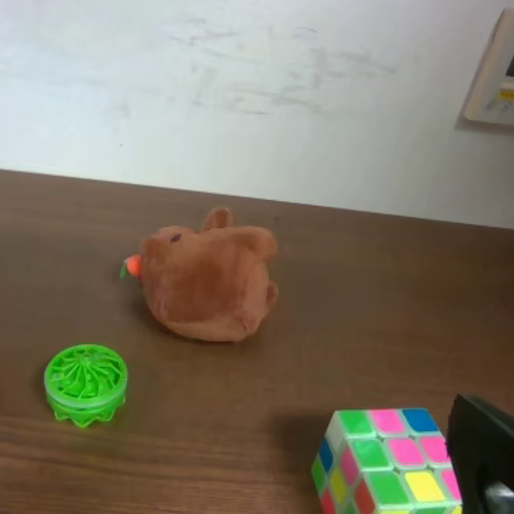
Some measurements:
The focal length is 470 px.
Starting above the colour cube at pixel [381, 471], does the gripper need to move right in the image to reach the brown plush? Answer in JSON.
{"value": "no"}
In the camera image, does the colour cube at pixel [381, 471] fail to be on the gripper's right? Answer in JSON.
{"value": "no"}
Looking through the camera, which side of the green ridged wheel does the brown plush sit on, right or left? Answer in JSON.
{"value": "right"}
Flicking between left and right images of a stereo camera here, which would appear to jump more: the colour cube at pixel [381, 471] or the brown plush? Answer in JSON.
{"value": "the colour cube"}
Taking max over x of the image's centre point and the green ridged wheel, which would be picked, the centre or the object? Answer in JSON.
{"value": "the centre"}
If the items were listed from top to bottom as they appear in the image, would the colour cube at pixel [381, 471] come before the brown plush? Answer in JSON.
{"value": "no"}
